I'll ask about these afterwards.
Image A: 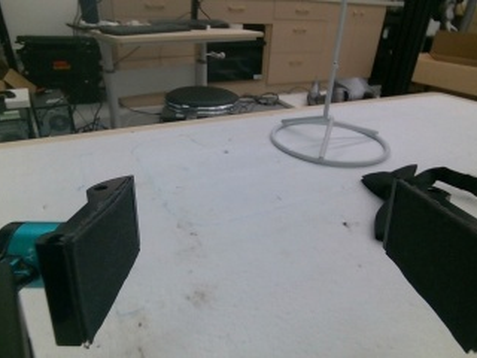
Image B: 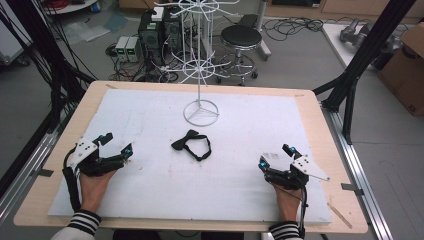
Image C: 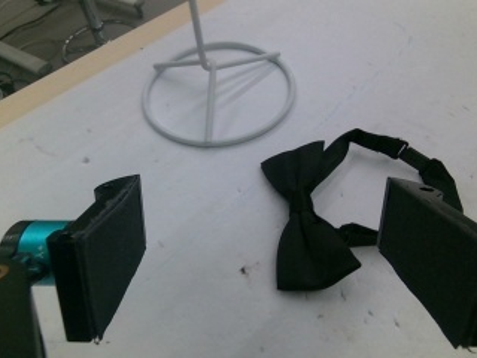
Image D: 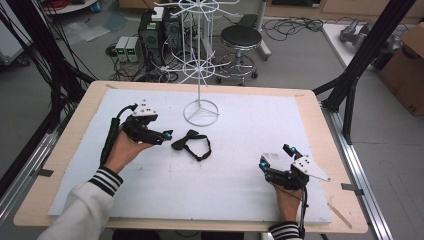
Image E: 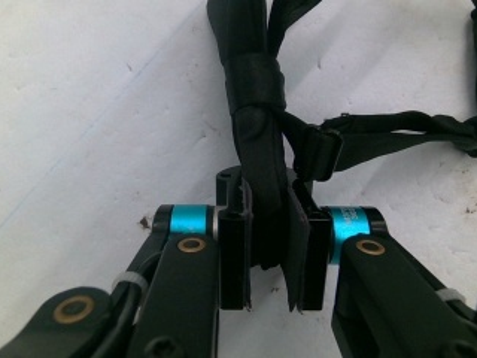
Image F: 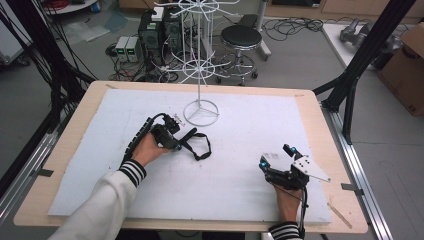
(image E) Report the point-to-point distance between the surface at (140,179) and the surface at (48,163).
0.1 feet.
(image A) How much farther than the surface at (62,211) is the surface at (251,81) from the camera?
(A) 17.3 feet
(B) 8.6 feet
(B)
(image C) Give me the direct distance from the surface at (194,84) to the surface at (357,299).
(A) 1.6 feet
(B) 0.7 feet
(B)
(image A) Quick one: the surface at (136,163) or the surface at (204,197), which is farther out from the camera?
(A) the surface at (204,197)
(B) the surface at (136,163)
(B)
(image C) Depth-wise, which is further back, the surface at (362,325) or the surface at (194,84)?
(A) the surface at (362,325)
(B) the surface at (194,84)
(B)
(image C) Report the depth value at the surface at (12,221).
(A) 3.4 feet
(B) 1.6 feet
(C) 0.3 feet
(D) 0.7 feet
(D)
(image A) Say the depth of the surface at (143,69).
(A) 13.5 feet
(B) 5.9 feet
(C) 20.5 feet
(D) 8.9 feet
(B)
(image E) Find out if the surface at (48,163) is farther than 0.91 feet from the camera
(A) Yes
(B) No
(B)
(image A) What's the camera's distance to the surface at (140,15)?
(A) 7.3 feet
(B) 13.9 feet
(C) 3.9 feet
(A)
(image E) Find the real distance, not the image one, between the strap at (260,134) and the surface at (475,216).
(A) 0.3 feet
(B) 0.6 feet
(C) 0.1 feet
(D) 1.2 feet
(A)
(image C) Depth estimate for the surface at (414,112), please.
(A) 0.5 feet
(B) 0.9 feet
(B)
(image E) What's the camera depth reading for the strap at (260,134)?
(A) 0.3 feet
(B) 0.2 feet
(A)
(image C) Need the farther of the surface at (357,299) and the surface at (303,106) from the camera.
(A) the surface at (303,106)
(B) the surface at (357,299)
(A)
